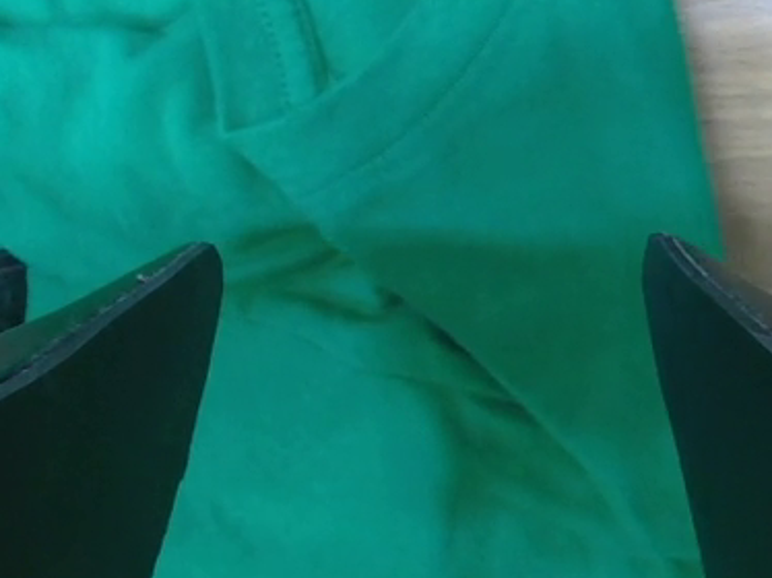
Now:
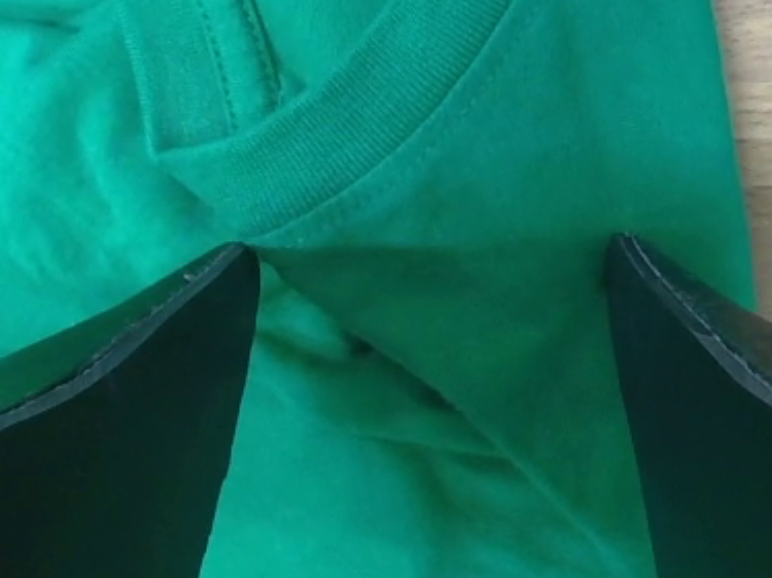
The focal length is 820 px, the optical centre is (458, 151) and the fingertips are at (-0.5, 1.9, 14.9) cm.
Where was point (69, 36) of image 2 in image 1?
[156, 39]
